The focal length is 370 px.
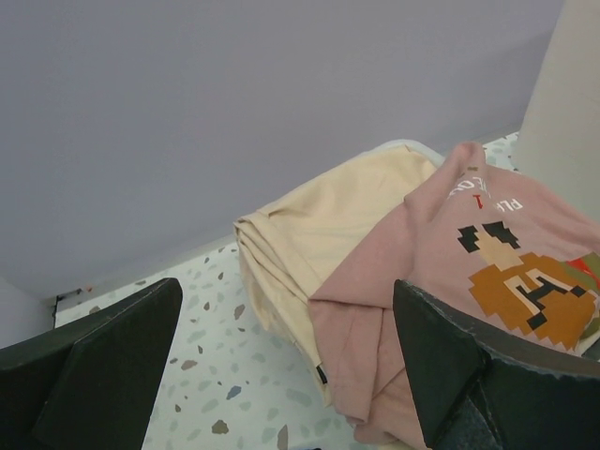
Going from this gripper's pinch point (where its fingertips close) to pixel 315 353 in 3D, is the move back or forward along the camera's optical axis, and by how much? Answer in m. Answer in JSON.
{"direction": "forward", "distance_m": 0.143}

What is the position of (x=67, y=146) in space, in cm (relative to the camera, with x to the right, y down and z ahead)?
(-26.9, -9.1, 40.7)

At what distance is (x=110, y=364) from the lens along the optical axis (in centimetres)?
9.4

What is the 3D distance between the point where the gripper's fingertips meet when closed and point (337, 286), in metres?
0.17

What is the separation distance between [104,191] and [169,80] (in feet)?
0.57

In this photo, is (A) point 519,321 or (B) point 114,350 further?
(A) point 519,321

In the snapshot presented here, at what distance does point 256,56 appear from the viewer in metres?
0.40

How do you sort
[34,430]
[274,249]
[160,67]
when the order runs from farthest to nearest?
[160,67] > [274,249] > [34,430]

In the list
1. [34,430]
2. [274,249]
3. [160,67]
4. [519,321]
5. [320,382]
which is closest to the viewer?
[34,430]

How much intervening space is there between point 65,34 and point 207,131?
16.4 cm

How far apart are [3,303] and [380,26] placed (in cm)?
59.6

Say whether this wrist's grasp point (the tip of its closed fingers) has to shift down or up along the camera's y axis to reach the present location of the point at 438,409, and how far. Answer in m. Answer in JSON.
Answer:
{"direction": "down", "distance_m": 0.026}

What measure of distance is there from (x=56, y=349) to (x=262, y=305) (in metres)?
0.29

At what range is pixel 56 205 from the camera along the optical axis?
455 millimetres

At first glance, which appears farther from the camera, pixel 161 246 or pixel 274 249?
pixel 161 246

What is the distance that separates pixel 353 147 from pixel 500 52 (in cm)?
23.2

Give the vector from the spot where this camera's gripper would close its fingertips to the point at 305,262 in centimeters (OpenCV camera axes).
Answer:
(0.7, 0.8, 19.8)

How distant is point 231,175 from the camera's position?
0.51 meters

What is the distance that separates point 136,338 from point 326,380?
202mm

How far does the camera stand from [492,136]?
59.4 cm

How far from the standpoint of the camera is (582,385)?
49mm

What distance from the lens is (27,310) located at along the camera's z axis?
0.52 metres

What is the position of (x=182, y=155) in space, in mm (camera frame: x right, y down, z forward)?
(-156, -92, 460)

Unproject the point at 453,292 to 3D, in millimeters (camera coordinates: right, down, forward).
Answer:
(98, 43, 242)

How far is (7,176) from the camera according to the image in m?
0.41

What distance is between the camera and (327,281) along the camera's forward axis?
1.043 ft

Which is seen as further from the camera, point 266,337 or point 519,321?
point 266,337
